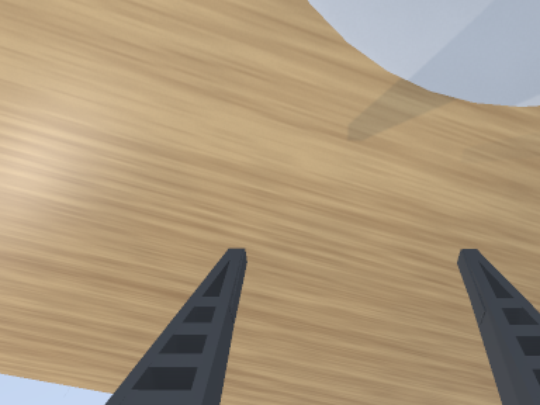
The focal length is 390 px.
Q: Hey, is the surface at 416,353 within 30 cm of your fingertips right now? Return a boolean.
A: true
Q: how far sideways is the surface at 190,113 from the tool tip
Use centimetres. Tell me briefly.
A: Roughly 5.9 cm left for the surface at 190,113.
Q: How far does the hand need to go straight ahead to be even with the surface at 190,113 (centimetres)? Tell me briefly.
A: The surface at 190,113: 3.8 cm.
